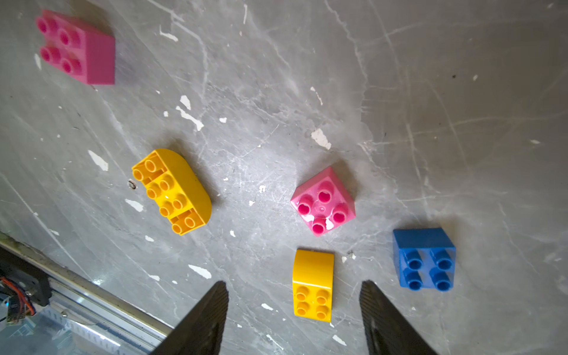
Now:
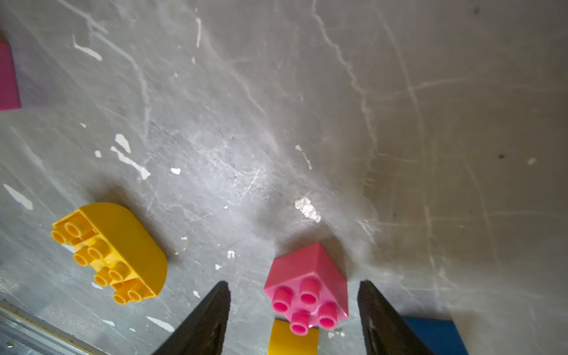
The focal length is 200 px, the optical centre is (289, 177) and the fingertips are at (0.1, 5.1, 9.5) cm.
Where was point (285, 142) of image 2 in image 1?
[303, 86]
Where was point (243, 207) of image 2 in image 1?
[273, 143]
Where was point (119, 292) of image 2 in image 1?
[176, 223]
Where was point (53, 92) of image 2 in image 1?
[139, 69]
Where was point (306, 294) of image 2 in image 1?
[323, 194]
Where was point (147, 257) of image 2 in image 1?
[198, 194]
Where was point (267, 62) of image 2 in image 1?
[290, 28]
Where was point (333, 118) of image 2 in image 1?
[336, 63]
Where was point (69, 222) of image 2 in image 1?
[148, 159]
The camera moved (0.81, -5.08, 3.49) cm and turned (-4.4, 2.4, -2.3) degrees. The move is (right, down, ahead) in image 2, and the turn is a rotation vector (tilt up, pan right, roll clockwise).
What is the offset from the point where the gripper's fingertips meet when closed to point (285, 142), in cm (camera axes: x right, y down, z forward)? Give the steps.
In image 1: (303, 86)
Lens distortion: small
Without the rotation = (303, 86) rotated by (4.4, -2.4, 2.3) degrees = (299, 68)
Parallax in y = 68 − 142 = -74 px
Pixels from centre = 68 − 177 = -109 px
Depth = (focal length × move down − pixels from centre × move ahead) / parallax = (200 × (-5.08) − (-109) × 3.49) / (-74) = (-1016 − (-380.41)) / (-74) = -635.59 / (-74) = 8.6 cm
Right of the camera = (x − centre x) × depth / focal length = (285 − 289) × 8.6 / 200 = -0.2 cm
Down from the camera = (y − centre y) × depth / focal length = (142 − 177) × 8.6 / 200 = -1.5 cm
Offset = (right, down, depth) − fingertips = (-0.2, -1.5, 8.6) − (0.1, 5.1, 9.5) = (-0.3, -6.6, -0.9) cm
Between the fingers? no
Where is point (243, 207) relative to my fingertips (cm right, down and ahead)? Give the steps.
In image 1: (273, 143)
Lens distortion: small
Without the rotation = (273, 143) rotated by (4.4, -2.4, 2.3) degrees = (266, 126)
Parallax in y = 126 − 207 = -81 px
Pixels from centre = 126 − 177 = -51 px
Depth = (focal length × move down − pixels from centre × move ahead) / parallax = (200 × (-5.08) − (-51) × 3.49) / (-81) = (-1016 − (-177.99)) / (-81) = -838.01 / (-81) = 10.3 cm
Right of the camera ≈ -2.4 cm
Down from the camera ≈ 1.4 cm
Offset = (right, down, depth) − fingertips = (-2.4, 1.4, 10.3) − (0.1, 5.1, 9.5) = (-2.5, -3.7, 0.8) cm
Between the fingers? no
